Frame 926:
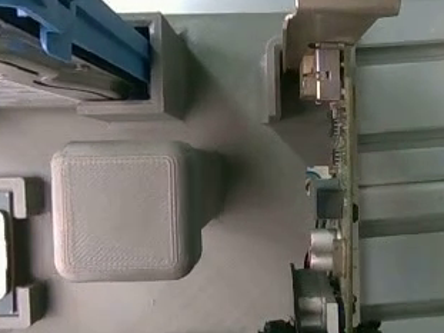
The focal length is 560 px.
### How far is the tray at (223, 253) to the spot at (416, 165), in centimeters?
9.7 cm

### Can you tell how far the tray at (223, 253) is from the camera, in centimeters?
25.7 cm

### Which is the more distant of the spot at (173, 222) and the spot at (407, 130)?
the spot at (407, 130)

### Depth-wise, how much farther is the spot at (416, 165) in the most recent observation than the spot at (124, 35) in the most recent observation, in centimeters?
6.0 cm

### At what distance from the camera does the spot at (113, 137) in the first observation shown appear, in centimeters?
25.9 cm

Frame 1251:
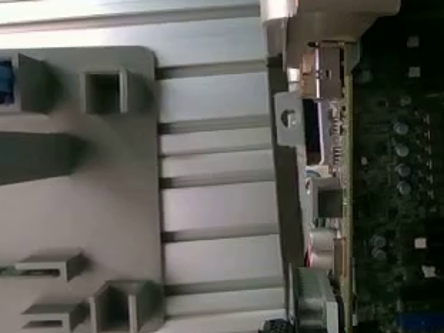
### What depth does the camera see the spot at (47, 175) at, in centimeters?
38.2 cm

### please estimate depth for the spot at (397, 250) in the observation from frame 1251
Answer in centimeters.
38.4 cm

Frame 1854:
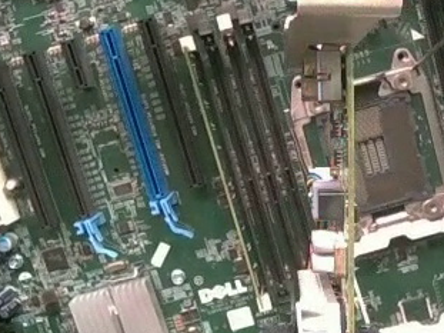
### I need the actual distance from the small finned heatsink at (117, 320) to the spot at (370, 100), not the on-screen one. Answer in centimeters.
17.9 cm

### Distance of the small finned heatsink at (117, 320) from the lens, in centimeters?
30.8 cm

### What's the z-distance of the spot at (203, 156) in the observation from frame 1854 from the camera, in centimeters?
30.3 cm

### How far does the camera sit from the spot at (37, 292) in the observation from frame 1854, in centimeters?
32.0 cm

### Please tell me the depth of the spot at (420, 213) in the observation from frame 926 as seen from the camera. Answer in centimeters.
25.1 cm

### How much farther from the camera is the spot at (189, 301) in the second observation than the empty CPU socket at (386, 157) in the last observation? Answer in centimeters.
12.7 cm

